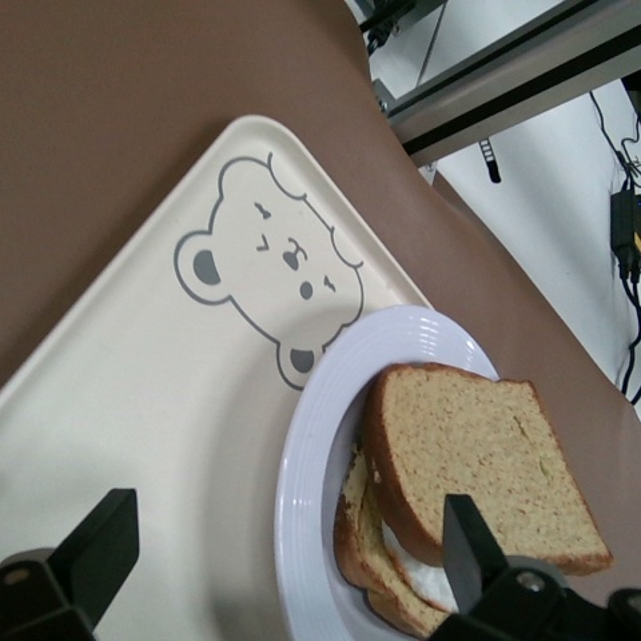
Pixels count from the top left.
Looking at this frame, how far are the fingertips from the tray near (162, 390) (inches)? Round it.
I estimate 3 in.

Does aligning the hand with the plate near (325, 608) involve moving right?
yes

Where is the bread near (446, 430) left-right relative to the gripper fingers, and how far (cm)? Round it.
7 cm right, more or less.

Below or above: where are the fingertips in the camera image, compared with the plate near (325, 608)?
In the camera image, the fingertips are above the plate near (325, 608).

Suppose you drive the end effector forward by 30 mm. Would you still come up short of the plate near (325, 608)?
yes

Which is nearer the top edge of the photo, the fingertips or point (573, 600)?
The fingertips are closer to the top edge than point (573, 600).

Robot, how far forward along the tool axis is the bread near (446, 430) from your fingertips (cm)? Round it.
Around 10 cm to go.

